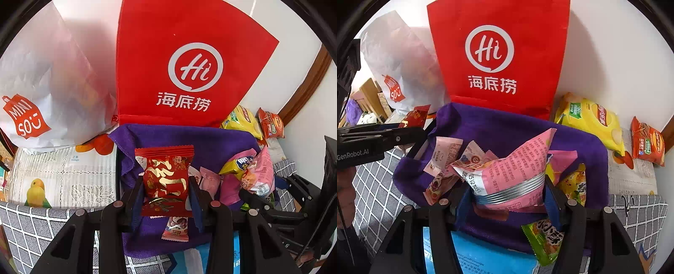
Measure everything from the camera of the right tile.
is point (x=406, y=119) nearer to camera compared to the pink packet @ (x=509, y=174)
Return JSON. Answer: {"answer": false}
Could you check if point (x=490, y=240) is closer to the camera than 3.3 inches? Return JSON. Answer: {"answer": false}
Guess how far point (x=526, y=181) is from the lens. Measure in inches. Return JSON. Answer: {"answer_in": 3.4}
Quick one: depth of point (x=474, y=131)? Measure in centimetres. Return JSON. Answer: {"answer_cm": 25.2}
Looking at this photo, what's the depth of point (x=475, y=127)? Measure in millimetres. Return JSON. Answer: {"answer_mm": 258}
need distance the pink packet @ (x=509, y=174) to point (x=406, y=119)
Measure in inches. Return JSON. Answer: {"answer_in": 5.4}
